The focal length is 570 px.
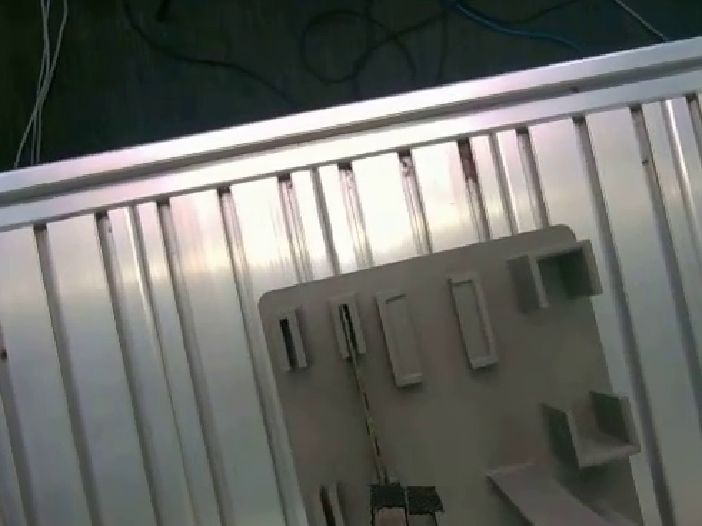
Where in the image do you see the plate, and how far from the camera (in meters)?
(366, 423), 0.348 meters

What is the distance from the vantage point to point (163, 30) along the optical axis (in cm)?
121.0

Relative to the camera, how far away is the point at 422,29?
3.992 ft

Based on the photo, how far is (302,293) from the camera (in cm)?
35.6

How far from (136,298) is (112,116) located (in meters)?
0.961

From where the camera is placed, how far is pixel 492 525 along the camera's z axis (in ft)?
1.134

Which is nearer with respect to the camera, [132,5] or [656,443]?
[656,443]

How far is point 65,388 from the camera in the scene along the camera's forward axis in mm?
358

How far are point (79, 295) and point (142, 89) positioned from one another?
955 millimetres

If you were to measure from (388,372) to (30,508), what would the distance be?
24.1 centimetres

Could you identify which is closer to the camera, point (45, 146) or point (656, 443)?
point (656, 443)

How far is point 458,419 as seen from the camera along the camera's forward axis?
349 mm

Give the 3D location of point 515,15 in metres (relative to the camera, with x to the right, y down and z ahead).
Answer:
(0.354, -0.532, 1.226)

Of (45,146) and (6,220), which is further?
(45,146)

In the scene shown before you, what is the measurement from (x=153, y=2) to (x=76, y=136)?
326 millimetres

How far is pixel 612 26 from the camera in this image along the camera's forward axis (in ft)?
4.035

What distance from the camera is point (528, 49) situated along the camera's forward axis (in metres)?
1.218

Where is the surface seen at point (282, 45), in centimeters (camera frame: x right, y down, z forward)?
(-14.3, -45.6, 120.8)
